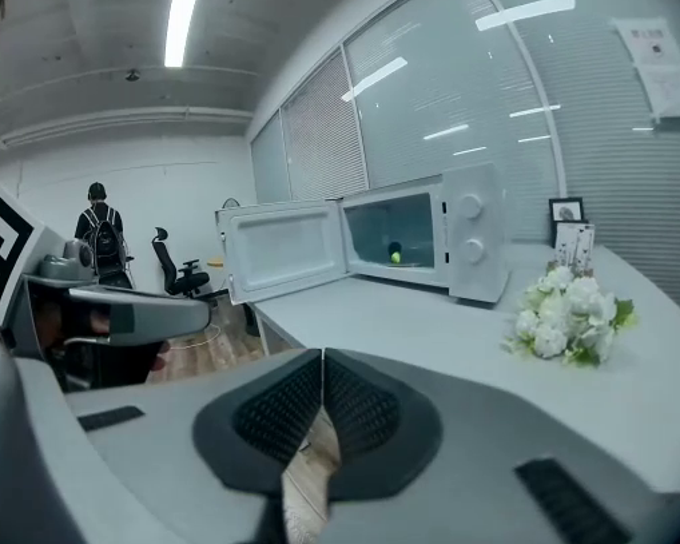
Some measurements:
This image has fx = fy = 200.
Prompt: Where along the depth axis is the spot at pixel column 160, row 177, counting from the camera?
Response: Depth: 1.97 metres.

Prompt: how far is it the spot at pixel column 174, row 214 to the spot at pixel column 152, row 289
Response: They're about 1.07 metres apart.

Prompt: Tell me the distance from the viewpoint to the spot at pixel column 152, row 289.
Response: The spot at pixel column 152, row 289 sits about 2.09 metres away.

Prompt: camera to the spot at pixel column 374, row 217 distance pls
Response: I'd estimate 0.72 metres.

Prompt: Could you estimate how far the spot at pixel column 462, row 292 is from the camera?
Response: 0.36 metres or so.

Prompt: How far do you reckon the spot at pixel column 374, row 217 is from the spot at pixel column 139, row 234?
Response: That's roughly 3.01 metres.

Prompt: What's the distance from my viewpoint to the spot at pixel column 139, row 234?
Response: 1.91 metres from the camera.

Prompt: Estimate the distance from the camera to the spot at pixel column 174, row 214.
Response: Approximately 2.16 metres.

